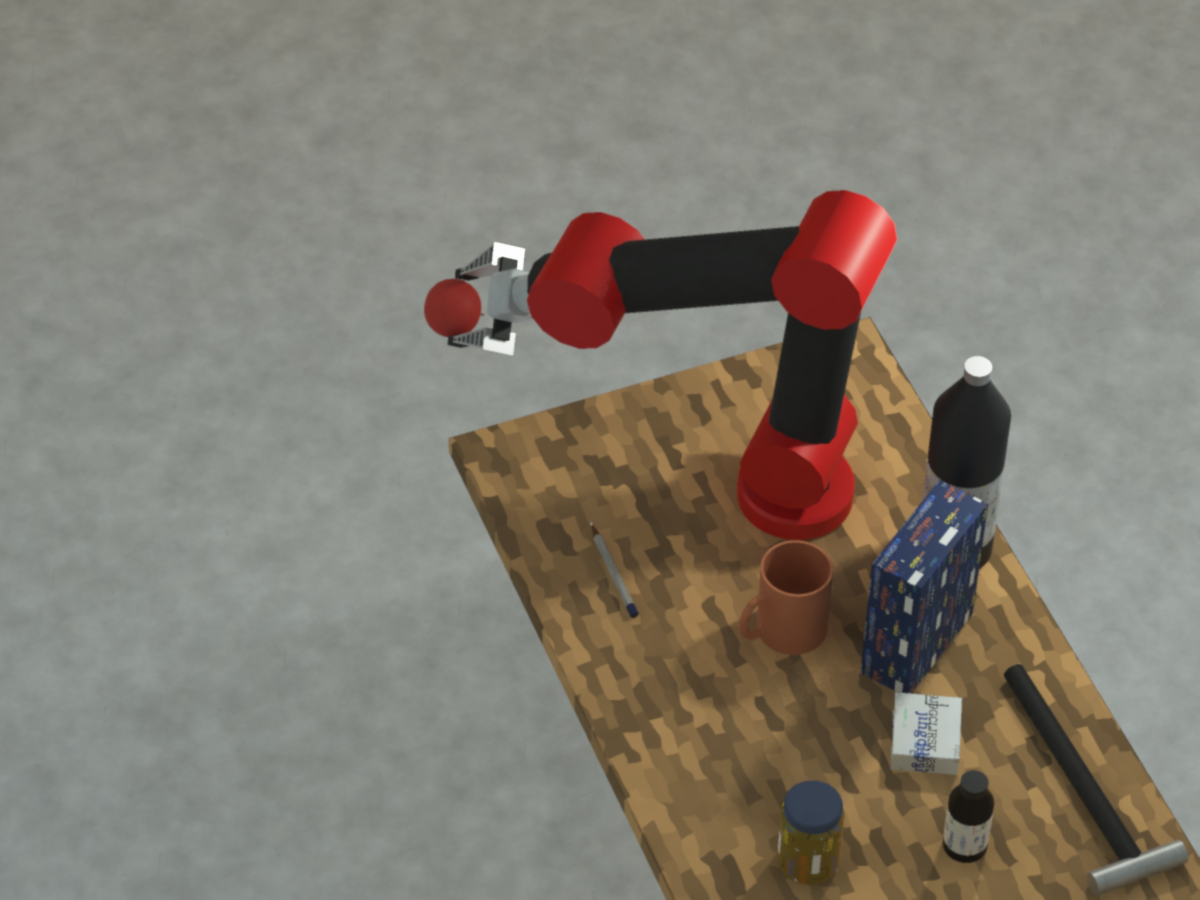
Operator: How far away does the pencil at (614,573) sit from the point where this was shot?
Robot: Maybe 4.10 metres.
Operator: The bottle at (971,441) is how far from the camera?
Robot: Estimated at 3.94 metres.
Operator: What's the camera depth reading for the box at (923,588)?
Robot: The camera is 3.85 metres from the box at (923,588).
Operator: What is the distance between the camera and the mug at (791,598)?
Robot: Somewhere near 3.96 metres.
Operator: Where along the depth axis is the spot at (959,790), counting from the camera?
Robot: Somewhere near 3.79 metres.
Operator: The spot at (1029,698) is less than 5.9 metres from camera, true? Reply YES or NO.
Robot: YES.
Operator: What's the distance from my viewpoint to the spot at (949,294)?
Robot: The spot at (949,294) sits about 5.65 metres away.
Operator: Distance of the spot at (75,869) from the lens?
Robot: That's 4.91 metres.
